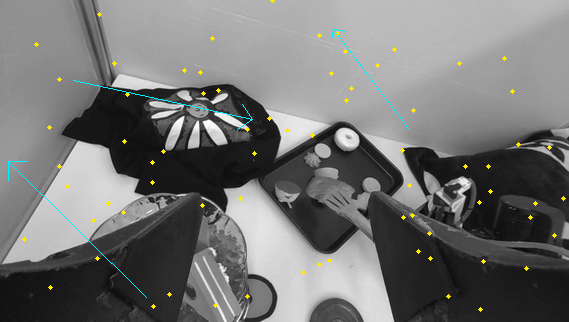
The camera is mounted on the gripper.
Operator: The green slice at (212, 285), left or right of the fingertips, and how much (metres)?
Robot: Left: 0.070 m
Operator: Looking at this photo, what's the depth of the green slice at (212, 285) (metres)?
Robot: 0.271 m
